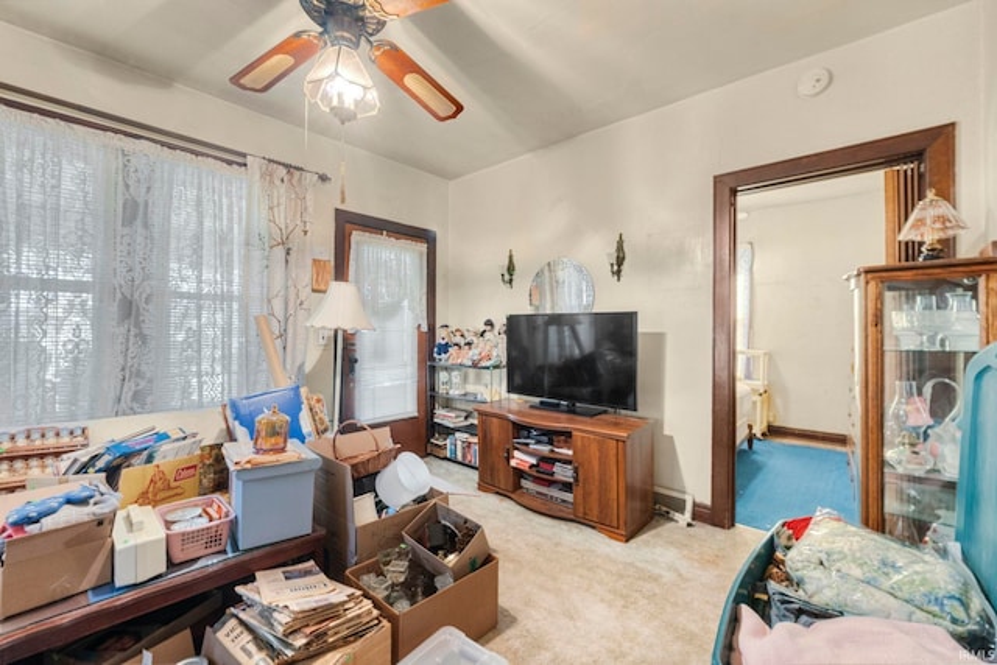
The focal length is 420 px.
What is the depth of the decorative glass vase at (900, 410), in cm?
183.8
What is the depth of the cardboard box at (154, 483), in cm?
151.8
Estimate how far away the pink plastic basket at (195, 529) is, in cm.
132.4
